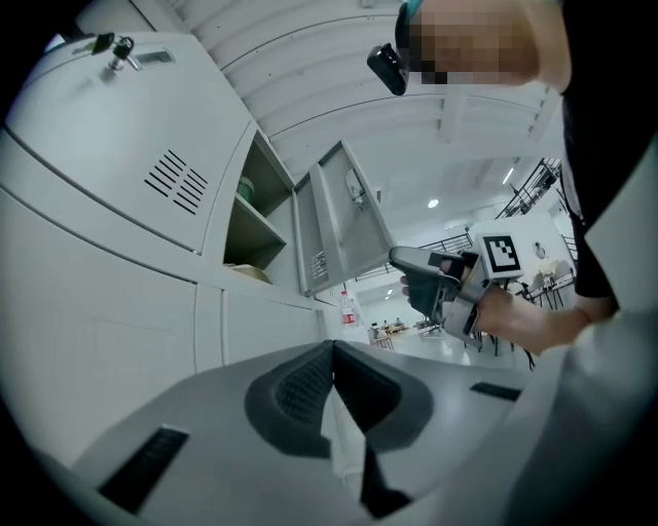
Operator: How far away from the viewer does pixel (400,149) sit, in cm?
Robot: 141.0
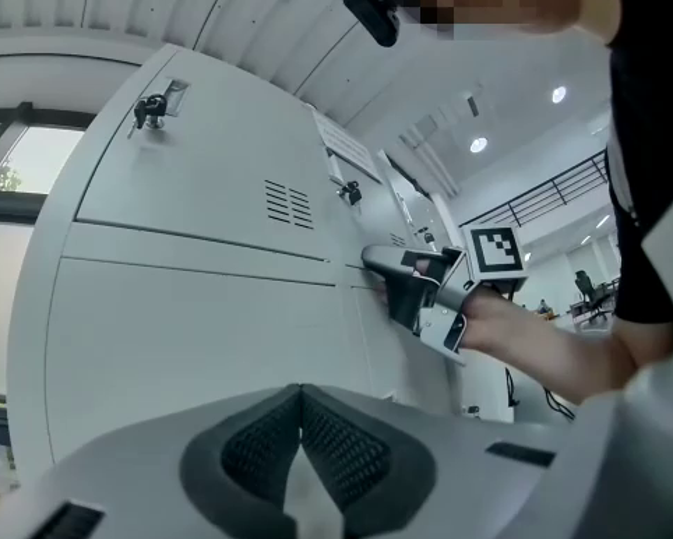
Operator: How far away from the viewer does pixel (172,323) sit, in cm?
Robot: 11.4
